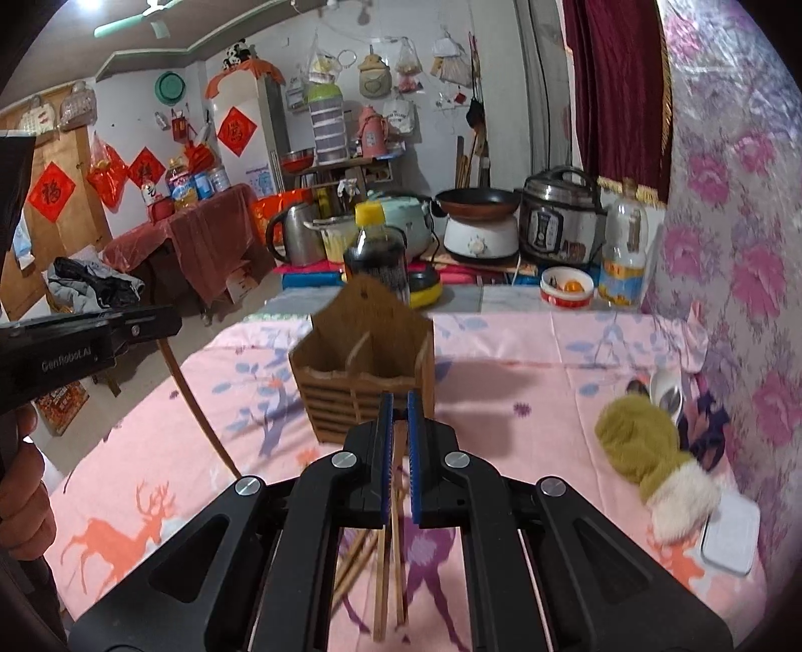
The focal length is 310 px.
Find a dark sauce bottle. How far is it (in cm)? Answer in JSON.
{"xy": [377, 250], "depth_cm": 33.3}
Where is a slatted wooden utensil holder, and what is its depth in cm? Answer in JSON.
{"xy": [366, 345], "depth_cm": 32.7}
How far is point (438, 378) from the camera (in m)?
0.450
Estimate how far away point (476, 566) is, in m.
0.043
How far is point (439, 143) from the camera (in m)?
2.048
